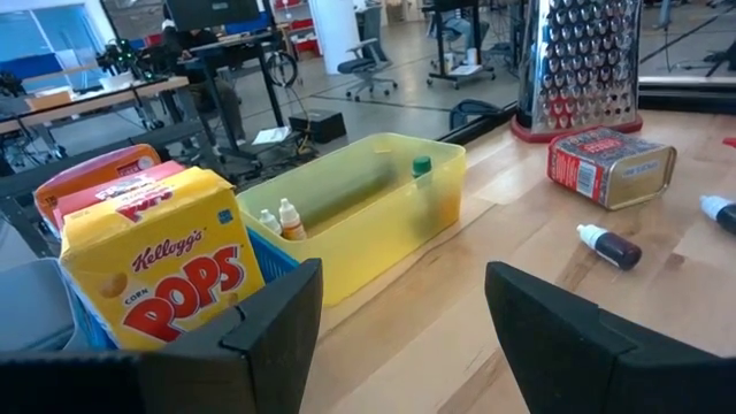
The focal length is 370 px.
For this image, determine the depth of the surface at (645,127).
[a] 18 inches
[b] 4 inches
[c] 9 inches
a

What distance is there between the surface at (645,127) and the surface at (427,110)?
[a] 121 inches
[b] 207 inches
a

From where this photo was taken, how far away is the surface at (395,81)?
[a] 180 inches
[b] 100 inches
a

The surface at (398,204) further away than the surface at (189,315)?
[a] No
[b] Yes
b

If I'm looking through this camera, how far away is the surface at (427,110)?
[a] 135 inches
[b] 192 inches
a

